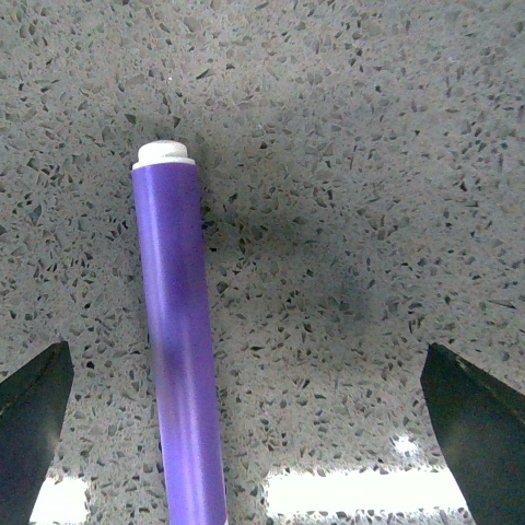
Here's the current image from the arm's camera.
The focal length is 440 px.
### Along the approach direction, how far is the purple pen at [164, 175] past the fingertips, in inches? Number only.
0.8

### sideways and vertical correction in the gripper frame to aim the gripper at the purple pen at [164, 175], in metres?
left by 0.018 / up by 0.037

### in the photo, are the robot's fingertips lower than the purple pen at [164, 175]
yes

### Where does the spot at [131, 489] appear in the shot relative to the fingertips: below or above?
below

